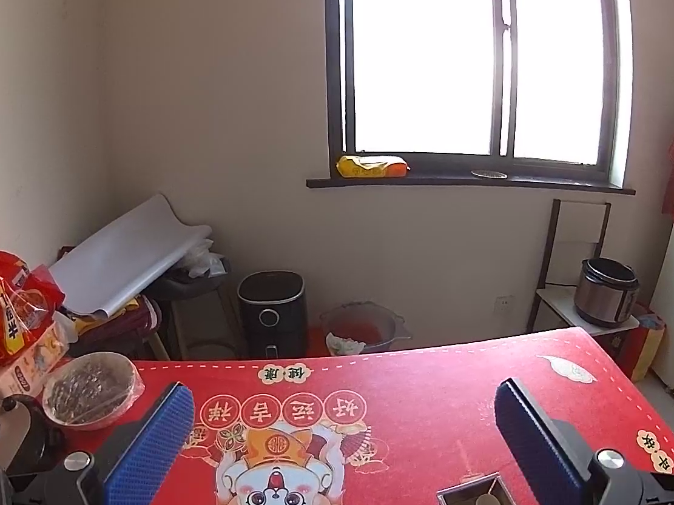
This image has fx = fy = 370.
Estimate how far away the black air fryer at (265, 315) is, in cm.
128.1
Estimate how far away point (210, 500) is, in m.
0.439
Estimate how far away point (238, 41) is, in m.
1.063
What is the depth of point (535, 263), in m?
1.524
